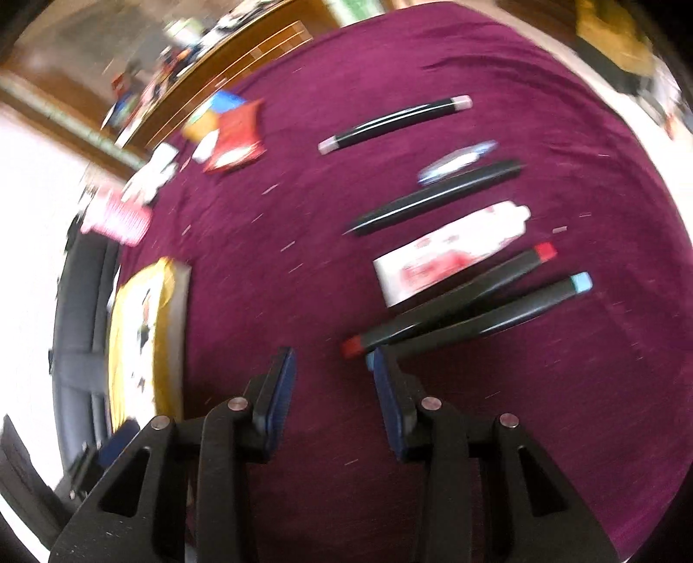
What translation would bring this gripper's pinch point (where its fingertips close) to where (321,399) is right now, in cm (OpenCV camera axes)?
(-0.9, 4.9, 5.5)

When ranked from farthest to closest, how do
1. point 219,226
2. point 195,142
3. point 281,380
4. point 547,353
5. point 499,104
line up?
point 195,142
point 219,226
point 499,104
point 547,353
point 281,380

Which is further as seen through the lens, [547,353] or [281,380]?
[547,353]

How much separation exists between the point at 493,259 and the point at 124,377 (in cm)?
49.6

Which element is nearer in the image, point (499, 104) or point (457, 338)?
point (457, 338)

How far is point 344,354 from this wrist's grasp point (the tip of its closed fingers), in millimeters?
59

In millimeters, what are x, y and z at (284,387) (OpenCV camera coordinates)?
(-18, 38, 93)

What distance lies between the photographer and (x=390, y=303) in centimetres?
18.1

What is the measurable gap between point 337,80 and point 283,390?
39.0 cm

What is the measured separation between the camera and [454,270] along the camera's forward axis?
0.16 metres

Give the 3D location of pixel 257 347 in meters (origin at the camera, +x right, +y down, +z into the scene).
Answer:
(-0.066, 0.056, 0.225)

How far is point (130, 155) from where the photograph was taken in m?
1.16

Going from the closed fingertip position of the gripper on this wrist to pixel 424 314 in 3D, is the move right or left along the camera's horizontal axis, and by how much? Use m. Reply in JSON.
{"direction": "right", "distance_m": 0.055}

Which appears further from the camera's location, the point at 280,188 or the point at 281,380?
the point at 280,188

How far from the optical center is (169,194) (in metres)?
0.44

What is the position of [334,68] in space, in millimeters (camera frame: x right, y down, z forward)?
(2, -336, 316)

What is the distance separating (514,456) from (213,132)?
0.51m

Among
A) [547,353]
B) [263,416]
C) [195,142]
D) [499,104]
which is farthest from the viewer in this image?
[195,142]

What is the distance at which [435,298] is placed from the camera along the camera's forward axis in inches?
6.19

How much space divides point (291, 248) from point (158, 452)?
204mm

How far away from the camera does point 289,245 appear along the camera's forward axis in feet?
0.79

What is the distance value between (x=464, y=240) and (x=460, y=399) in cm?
10.0

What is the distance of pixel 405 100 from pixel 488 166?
0.14 metres

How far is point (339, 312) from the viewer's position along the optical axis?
0.20 meters

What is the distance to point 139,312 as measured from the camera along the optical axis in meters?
0.35

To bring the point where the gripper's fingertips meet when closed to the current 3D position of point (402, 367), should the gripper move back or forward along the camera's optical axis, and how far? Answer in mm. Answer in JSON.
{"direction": "forward", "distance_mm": 35}

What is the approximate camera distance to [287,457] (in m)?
0.18
